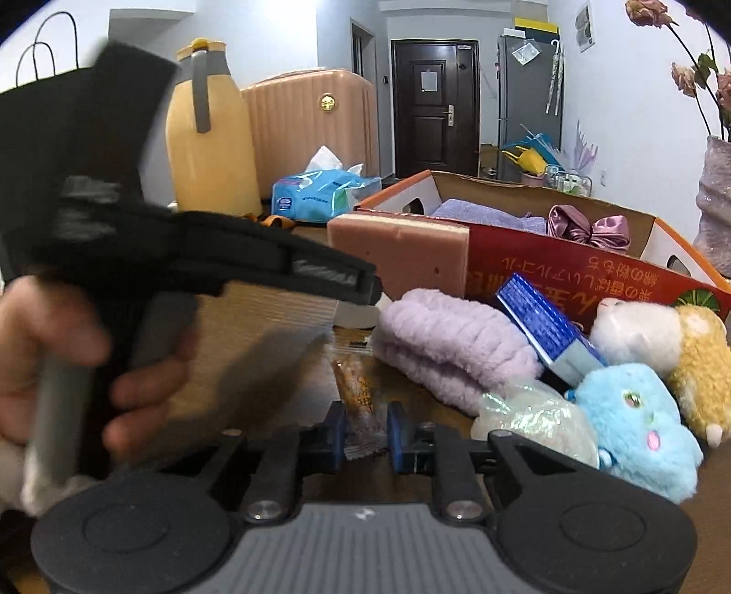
The surface at (119, 430) is at a depth of 10.3 cm.
The surface at (337, 39) is at a depth of 230.6 cm.
The surface at (424, 224) is at a depth of 22.1 cm.
The surface at (355, 420) is at a depth of 14.1 cm.
